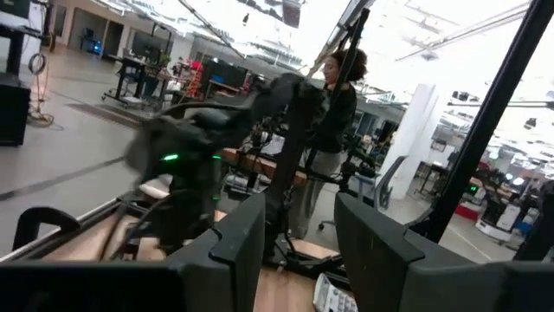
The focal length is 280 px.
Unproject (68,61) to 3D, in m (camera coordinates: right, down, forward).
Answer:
(-4.160, -1.905, 5.490)

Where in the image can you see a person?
(333, 130)

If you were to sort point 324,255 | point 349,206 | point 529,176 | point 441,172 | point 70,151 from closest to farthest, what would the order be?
point 349,206, point 324,255, point 70,151, point 529,176, point 441,172

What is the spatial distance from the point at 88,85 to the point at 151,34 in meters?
1.696

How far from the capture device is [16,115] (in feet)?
8.537

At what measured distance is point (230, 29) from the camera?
16.603ft

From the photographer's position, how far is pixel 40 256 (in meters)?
0.470

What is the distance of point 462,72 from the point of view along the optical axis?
4121 mm

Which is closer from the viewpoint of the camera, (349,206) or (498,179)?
(349,206)

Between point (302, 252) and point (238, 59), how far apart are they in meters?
4.960

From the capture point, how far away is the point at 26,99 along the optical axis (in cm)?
261.5

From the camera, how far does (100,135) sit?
3689 mm

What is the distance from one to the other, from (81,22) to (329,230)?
19.670 ft

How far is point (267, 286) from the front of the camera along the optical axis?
60.5 cm

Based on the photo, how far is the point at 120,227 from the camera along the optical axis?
62.3 cm

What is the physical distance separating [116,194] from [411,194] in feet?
15.352

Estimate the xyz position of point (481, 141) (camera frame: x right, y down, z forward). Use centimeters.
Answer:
(43.8, -3.6, 59.8)

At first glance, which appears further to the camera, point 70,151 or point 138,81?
point 138,81
